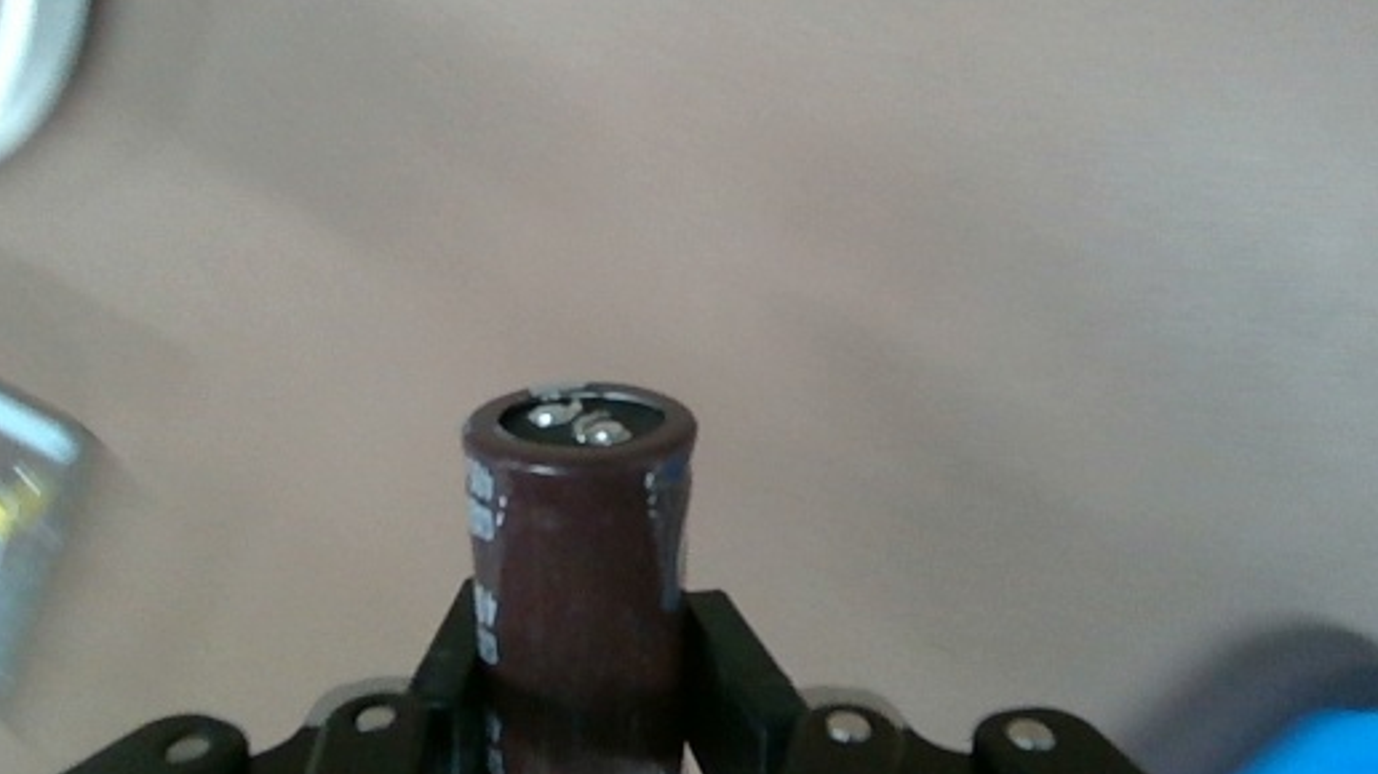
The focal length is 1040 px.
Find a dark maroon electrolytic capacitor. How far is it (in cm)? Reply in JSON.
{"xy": [578, 468], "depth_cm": 12.1}
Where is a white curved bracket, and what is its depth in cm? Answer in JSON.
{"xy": [20, 76], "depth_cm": 28.1}
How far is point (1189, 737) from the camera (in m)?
0.323
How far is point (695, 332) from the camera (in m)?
0.302
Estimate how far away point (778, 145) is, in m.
0.284
